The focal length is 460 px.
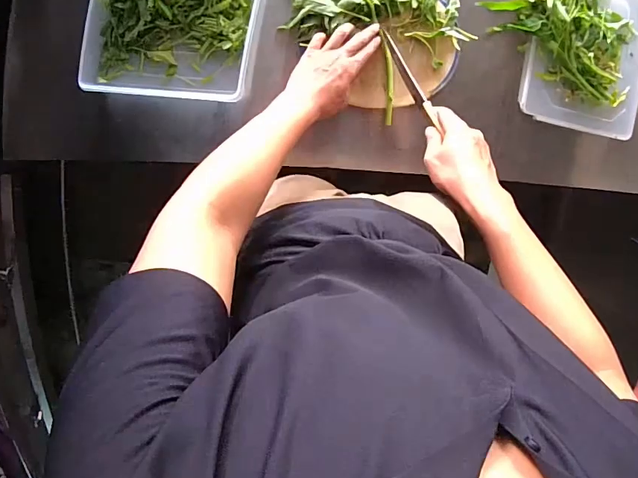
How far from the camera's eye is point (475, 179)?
1.634ft

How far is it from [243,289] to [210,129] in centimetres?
34.2

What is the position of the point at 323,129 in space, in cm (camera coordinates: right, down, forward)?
(0.3, -18.4, 76.6)

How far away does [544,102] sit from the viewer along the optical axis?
0.73 m

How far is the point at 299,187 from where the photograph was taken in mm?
695

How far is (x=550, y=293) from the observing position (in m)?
0.43

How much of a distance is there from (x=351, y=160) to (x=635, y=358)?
961 millimetres

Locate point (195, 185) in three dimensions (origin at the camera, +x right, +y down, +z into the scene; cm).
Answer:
(-12.0, -4.9, 42.5)

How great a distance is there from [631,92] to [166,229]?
0.87 meters

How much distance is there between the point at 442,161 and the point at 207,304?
333mm

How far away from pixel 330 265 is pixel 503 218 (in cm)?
19.5

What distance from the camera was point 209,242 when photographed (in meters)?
0.38

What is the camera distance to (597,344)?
0.41 meters

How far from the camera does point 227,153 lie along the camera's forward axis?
464 millimetres

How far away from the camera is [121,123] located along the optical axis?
2.362ft

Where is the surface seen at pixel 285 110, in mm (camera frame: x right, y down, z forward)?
(-45, -153, 540)

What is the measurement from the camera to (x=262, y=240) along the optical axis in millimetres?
545
